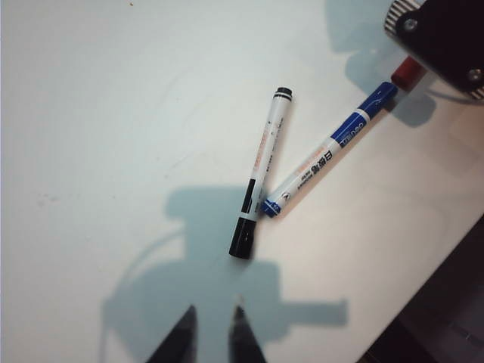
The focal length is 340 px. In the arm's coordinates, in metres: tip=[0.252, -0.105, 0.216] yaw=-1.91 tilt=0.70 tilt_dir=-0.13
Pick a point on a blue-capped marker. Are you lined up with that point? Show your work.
Blue-capped marker: pixel (386, 92)
Going straight down, the gripper lands at: (274, 269)
Gap right in the picture ≈ 0.089 m
Gap up in the picture ≈ 0.143 m
Picture right, in the arm's axes = (cos(yaw), sin(yaw)) = (cos(-1.91), sin(-1.91)) = (-0.333, -0.943)
Picture up, in the arm's axes = (-sin(yaw), cos(yaw)) = (0.943, -0.333)
Move = gap right · picture right + gap up · picture up = 0.089 · (-0.333, -0.943) + 0.143 · (0.943, -0.333) = (0.105, -0.132) m
Goal = tip + move = (0.252, -0.105) + (0.105, -0.132) = (0.357, -0.237) m
Length of the move = √(0.105² + (-0.132)²) = 0.169 m
Lined up (within 0.02 m)? 0.169 ≥ 0.02, so no
